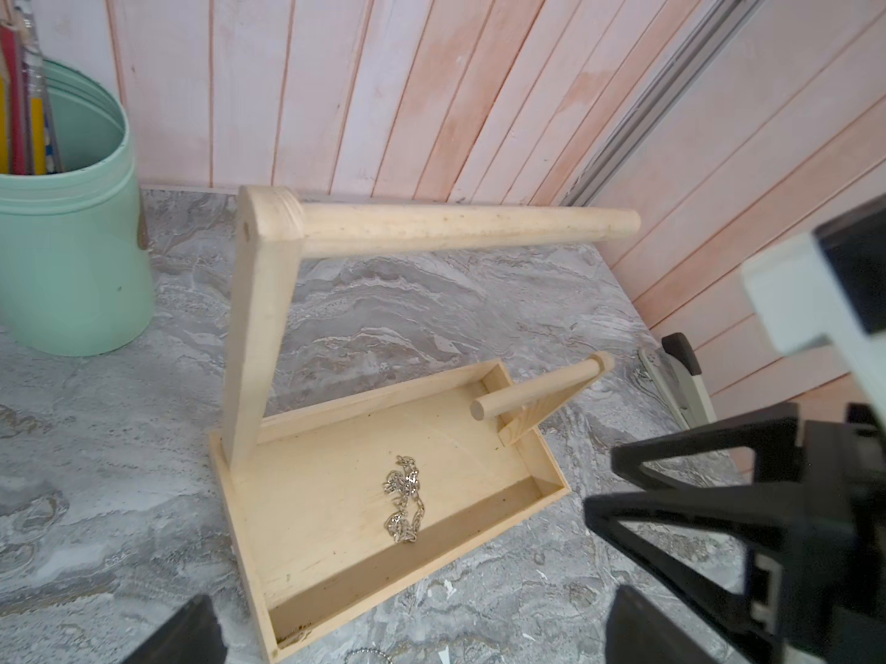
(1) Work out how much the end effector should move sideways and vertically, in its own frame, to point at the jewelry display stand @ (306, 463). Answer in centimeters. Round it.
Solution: Left: 9 cm and down: 13 cm.
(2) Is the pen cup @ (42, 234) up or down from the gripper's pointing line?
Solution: Up.
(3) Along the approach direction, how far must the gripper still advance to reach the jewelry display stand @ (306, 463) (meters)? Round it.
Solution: 0.21 m.
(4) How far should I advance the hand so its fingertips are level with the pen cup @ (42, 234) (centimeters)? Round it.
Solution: 17 cm.
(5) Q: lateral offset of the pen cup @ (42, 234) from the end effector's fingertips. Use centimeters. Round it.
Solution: Left: 21 cm.
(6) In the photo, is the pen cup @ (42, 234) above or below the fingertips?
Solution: Above.
